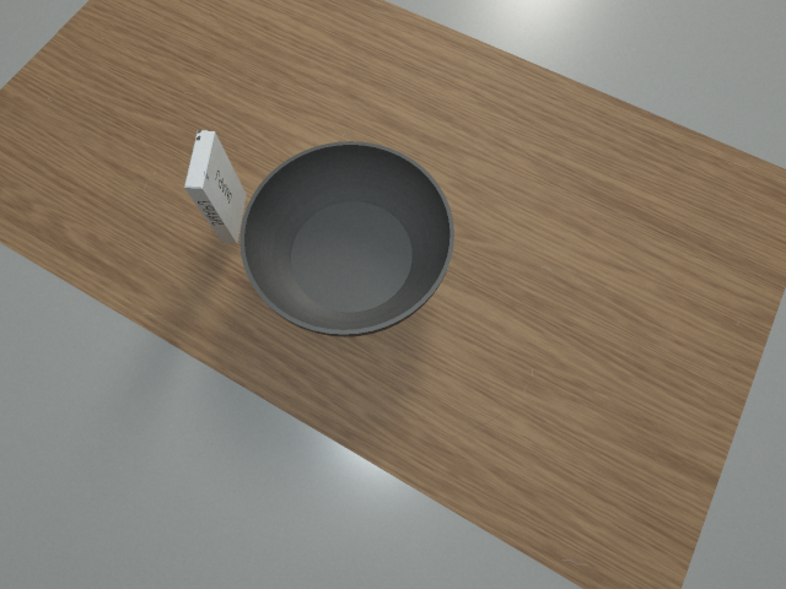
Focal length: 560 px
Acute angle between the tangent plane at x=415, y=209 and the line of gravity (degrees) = 44°
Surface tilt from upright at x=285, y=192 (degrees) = 30°
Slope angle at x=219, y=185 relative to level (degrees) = 90°
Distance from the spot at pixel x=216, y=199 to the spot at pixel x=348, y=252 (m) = 0.095 metres
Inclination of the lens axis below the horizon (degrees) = 70°
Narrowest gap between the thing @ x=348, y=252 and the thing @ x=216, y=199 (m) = 0.015 metres
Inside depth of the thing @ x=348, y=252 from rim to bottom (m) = 0.037 metres
